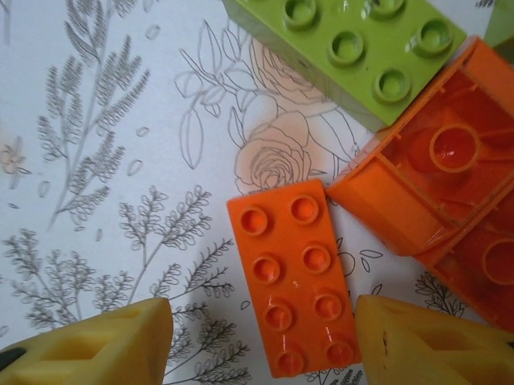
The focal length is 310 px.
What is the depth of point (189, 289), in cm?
11.6
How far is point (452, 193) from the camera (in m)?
0.086
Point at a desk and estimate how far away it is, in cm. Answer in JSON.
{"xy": [105, 160], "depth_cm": 11.4}
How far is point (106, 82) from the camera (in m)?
0.111
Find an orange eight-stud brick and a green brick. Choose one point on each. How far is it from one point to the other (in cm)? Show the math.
Orange eight-stud brick: pixel (293, 277), depth ≈ 10.2 cm
Green brick: pixel (353, 48), depth ≈ 8.5 cm
Offset in the image plane ≈ 6.9 cm
Depth offset = 10.2 − 8.5 = 1.7 cm
Distance = √(offset in the image plane² + depth offset²) = √(6.9² + 1.7²) = 7.1 cm
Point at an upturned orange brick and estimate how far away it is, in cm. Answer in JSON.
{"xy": [438, 188], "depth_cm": 8.6}
